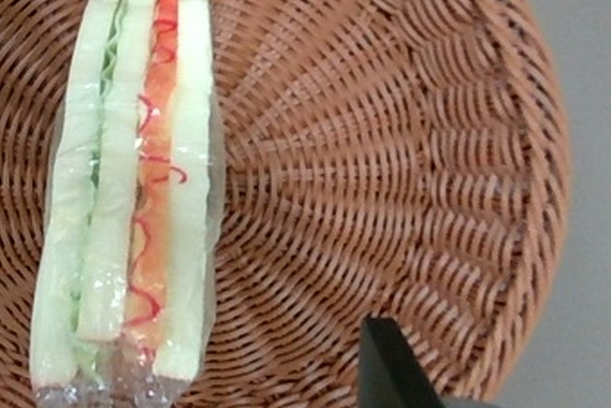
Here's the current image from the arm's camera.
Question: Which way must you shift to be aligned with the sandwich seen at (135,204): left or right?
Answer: left

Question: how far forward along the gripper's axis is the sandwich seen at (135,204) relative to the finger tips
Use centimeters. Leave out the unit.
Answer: 5.3

